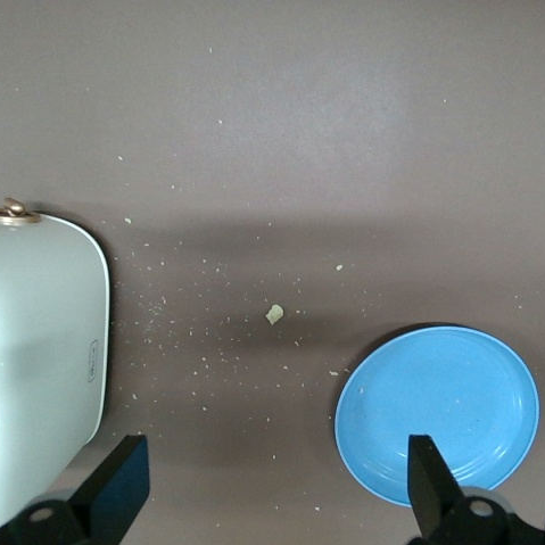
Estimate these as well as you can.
Is the blue plate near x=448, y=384 or the toaster nearer my end effector? Answer: the toaster
